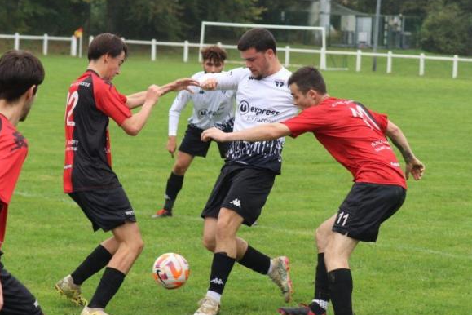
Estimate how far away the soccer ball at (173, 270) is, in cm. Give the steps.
Edges: (152, 270), (189, 270)
Actual span ~ 29.3 cm
Apparent span = 189 - 152 = 37 px
Focal length ~ 1020 px
Depth = focal length * actual span / apparent span = 1020 * 29.3 / 37 = 807.7 cm
